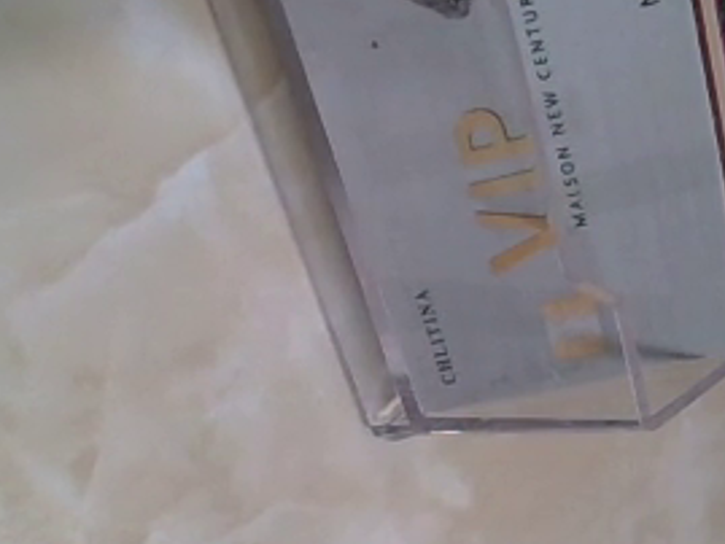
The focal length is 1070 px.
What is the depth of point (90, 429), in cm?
15.0
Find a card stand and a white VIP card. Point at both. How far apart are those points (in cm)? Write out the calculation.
Card stand: at (486, 308), depth ≈ 16.6 cm
White VIP card: at (524, 146), depth ≈ 15.2 cm
Gap in the image plane ≈ 2.4 cm
Depth gap = 16.6 - 15.2 = 1.4 cm
Total distance = sqrt(gap in the image plane^2 + depth gap^2) = sqrt(2.4^2 + 1.4^2) = 2.8 cm
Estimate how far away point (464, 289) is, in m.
0.165
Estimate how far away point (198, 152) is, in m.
0.157
